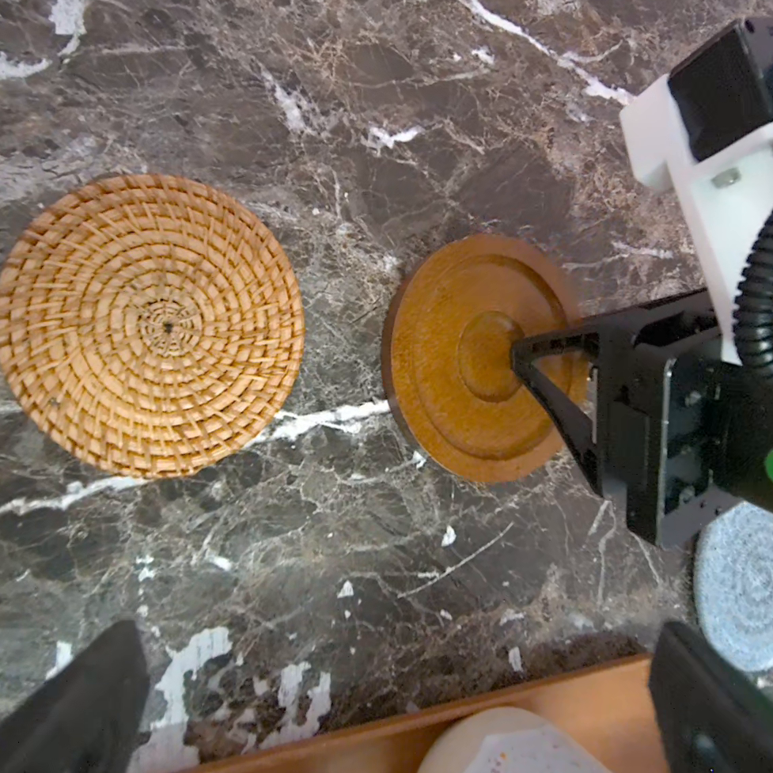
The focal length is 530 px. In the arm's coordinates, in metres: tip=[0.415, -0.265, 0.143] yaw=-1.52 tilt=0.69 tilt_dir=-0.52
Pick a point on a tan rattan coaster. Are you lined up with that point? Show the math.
Tan rattan coaster: at (146, 314)
Going straight down, the gripper lands at: (254, 515)
Offset right in the picture ≈ -0.041 m
Offset up in the picture ≈ 0.072 m
Picture right, in the arm's axes = (cos(yaw), sin(yaw)) = (cos(-1.52), sin(-1.52)) = (0.051, -0.999)
Picture up, in the arm's axes = (-sin(yaw), cos(yaw)) = (0.999, 0.051)
Move = offset right · picture right + offset up · picture up = -0.041 · (0.051, -0.999) + 0.072 · (0.999, 0.051) = (0.070, 0.045) m
Target = tip + move = (0.415, -0.265) + (0.070, 0.045) = (0.485, -0.220) m
Length of the move = √(0.070² + 0.045²) = 0.083 m
Lined up (within 0.02 m)? 0.083 ≥ 0.02, so no
